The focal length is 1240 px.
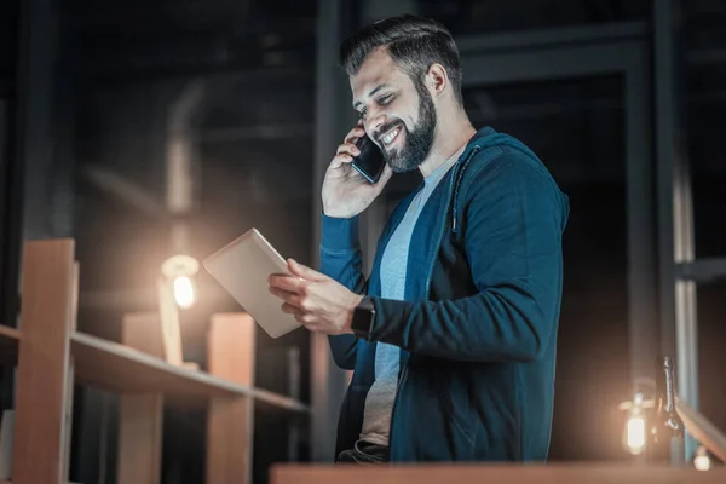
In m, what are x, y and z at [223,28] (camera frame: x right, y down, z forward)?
(-0.54, -0.83, 4.82)

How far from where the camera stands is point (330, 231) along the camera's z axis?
195 cm

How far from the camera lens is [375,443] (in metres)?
1.74

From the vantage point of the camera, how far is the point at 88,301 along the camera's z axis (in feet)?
16.7

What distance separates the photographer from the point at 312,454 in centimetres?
432

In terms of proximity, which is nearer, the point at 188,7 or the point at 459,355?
the point at 459,355

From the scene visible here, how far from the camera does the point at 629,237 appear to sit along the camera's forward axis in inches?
155

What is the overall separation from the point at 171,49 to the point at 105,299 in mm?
1079

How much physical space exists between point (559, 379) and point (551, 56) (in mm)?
1327

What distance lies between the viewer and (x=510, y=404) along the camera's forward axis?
5.41ft

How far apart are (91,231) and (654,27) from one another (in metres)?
2.45

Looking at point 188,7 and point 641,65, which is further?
point 188,7

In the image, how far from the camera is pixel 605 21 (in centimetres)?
416

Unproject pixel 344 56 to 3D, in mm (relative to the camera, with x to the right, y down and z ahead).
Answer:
(-29, -291, 1936)

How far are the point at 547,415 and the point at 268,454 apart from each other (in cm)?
332

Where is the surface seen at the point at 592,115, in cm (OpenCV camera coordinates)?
(104, -58, 563)

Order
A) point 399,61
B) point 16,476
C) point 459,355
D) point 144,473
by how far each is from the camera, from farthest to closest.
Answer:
point 144,473
point 16,476
point 399,61
point 459,355

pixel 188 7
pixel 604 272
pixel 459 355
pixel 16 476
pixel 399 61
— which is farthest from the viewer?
pixel 604 272

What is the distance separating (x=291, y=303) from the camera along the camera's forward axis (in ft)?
5.49

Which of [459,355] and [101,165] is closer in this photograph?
[459,355]

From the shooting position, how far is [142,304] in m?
5.21

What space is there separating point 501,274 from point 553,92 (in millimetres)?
3349

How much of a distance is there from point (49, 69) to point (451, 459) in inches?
130
